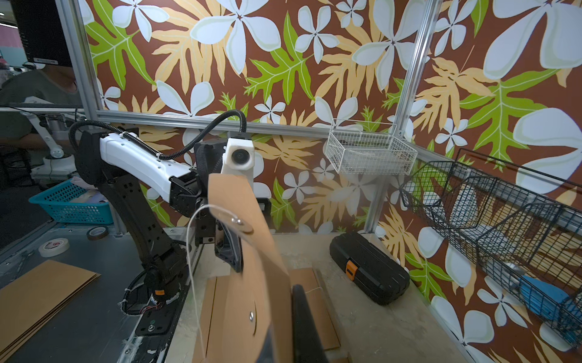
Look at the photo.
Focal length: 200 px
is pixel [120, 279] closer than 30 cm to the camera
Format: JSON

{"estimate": false}

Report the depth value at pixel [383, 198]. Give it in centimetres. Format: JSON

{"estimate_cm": 90.1}

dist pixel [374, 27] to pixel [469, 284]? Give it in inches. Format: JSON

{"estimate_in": 29.9}

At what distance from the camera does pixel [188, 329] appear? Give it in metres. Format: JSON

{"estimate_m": 0.502}

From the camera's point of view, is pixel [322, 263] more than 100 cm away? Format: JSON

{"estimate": false}

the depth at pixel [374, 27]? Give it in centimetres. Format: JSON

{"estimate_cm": 66.1}

